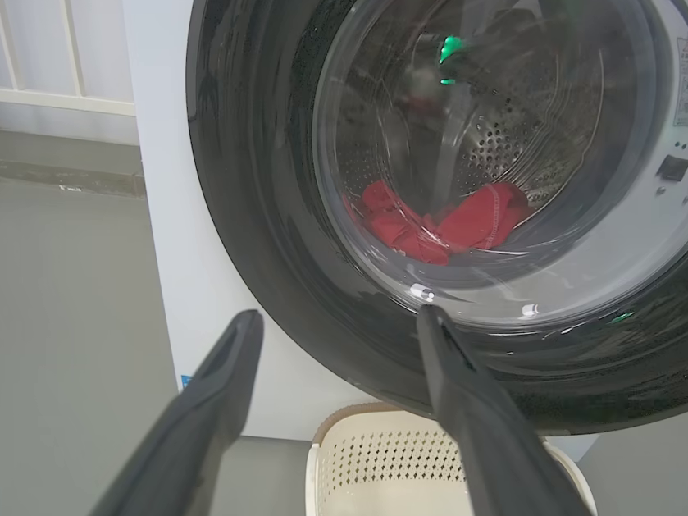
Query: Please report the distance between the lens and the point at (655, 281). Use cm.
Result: Roughly 36.0 centimetres from the viewpoint.
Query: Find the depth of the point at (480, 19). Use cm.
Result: That's 30.7 centimetres.
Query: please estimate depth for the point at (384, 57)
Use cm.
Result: About 31.9 centimetres.
